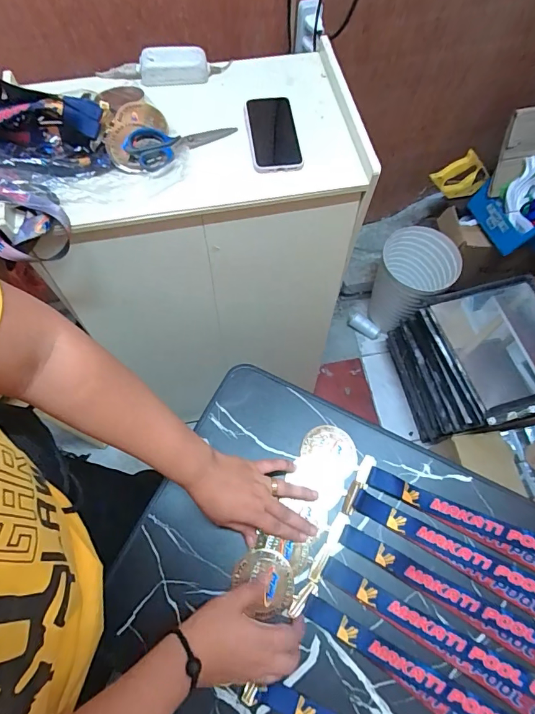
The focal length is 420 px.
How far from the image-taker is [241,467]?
0.517 m

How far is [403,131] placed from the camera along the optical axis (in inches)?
45.57

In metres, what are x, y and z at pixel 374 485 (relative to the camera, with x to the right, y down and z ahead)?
(0.142, 0.170, 0.563)

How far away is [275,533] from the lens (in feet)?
1.693

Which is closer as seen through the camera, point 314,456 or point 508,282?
point 314,456

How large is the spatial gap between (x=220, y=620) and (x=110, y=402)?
0.248 metres

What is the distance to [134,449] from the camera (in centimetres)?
43.1

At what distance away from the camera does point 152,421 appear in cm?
42.6

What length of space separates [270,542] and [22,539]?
0.326m

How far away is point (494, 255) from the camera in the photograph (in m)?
1.214

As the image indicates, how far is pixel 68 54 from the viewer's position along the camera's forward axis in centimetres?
84.8

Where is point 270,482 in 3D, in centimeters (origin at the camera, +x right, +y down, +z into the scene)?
(0.4, 15.4, 52.0)

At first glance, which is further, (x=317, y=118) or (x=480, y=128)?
(x=480, y=128)

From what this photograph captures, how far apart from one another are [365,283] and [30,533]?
1320 mm

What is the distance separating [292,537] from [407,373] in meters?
0.879

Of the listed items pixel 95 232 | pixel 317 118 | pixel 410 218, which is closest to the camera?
pixel 95 232

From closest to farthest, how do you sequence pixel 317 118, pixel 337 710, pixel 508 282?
pixel 337 710
pixel 317 118
pixel 508 282

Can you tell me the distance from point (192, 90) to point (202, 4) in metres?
0.301

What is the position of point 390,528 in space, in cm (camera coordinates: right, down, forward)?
(15.8, 22.0, 54.3)

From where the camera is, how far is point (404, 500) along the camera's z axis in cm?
55.5

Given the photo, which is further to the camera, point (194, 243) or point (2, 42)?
point (2, 42)

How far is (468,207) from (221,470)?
1108mm

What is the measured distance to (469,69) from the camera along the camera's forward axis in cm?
102.5
